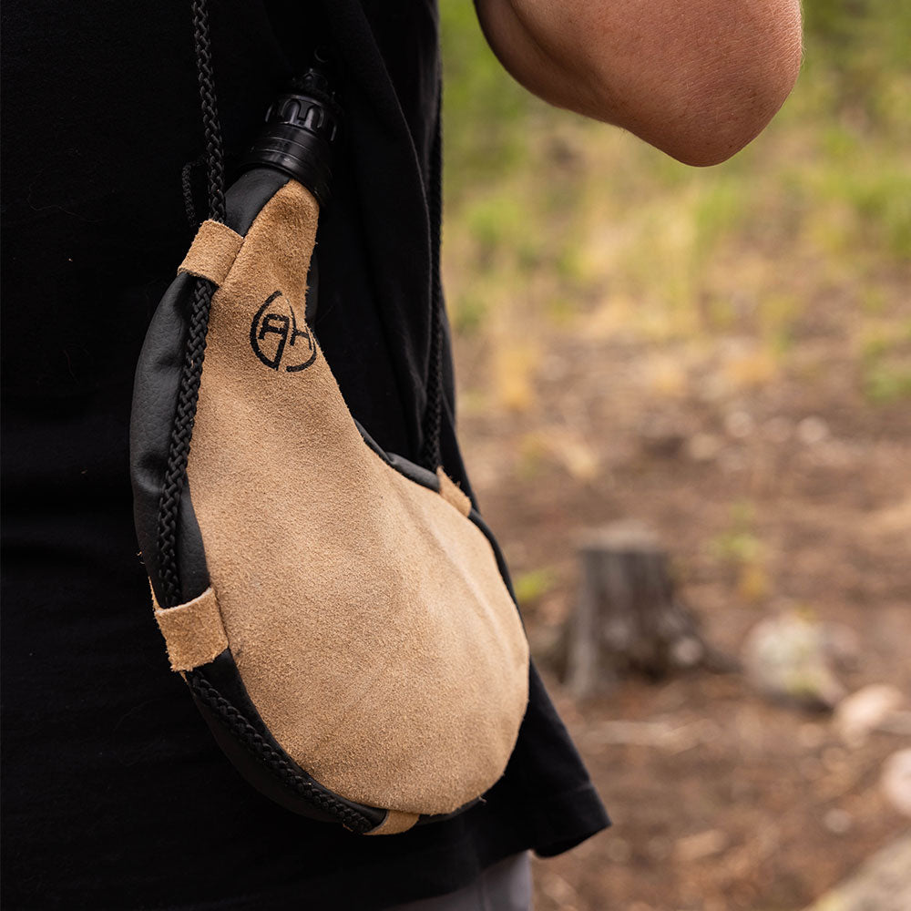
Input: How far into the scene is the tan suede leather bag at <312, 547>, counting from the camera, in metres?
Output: 0.565 metres
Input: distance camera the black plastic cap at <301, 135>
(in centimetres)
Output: 58.5 centimetres
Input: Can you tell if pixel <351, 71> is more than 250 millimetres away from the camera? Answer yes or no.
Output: yes
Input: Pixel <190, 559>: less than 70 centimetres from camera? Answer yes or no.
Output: yes
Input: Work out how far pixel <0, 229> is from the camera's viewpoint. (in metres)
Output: 0.597 metres
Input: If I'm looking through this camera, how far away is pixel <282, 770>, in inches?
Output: 21.8 inches
